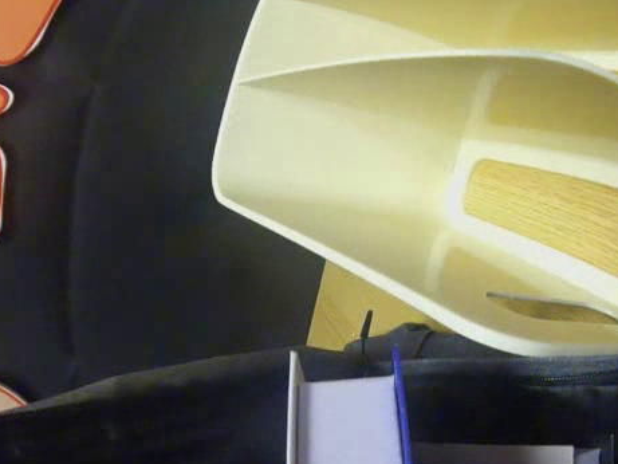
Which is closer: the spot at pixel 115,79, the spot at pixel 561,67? The spot at pixel 561,67.
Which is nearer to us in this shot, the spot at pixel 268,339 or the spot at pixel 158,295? The spot at pixel 158,295.
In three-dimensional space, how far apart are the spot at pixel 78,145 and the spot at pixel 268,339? 37.2cm.
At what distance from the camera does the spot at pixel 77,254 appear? 41.6cm.
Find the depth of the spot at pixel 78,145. 38.5cm.
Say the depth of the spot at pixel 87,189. 40.3cm.
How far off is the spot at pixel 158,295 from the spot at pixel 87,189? 16.6cm.
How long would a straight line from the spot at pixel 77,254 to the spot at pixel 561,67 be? 45.3cm.
